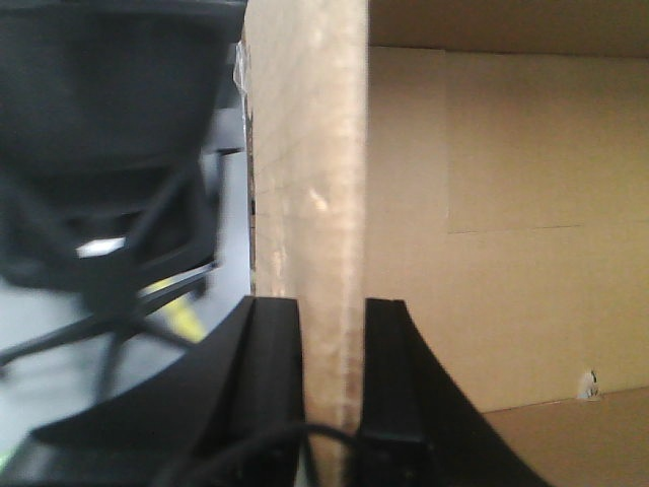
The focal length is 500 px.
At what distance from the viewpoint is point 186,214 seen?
1010mm

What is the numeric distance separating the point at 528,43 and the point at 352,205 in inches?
12.03

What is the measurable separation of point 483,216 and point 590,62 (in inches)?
5.71

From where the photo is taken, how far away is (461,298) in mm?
353

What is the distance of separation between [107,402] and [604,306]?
0.40 m

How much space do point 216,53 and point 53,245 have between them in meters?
0.44

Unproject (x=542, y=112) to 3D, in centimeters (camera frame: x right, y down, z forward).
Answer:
(16.6, -8.0, 37.3)

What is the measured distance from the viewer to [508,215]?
1.197 ft

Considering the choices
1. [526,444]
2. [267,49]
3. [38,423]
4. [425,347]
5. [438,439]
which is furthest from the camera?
[38,423]

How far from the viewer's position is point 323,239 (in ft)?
0.34

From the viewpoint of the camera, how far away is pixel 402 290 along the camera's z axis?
0.34 metres

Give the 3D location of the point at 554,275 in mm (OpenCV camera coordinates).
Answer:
(175, 39, 373)

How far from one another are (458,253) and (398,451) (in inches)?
11.69

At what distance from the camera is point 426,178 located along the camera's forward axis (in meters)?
0.35

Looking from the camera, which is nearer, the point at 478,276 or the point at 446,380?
the point at 446,380

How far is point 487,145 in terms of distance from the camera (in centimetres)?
36.2

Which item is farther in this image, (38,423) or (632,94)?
(38,423)

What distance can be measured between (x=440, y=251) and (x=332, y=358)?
10.73 inches

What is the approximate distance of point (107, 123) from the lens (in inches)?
31.57

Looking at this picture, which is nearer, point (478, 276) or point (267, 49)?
point (267, 49)

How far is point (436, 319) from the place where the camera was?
1.141ft

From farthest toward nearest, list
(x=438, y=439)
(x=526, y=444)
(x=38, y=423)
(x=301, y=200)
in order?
(x=38, y=423), (x=526, y=444), (x=301, y=200), (x=438, y=439)

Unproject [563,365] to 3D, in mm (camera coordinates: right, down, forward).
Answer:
(182, 105, 374)
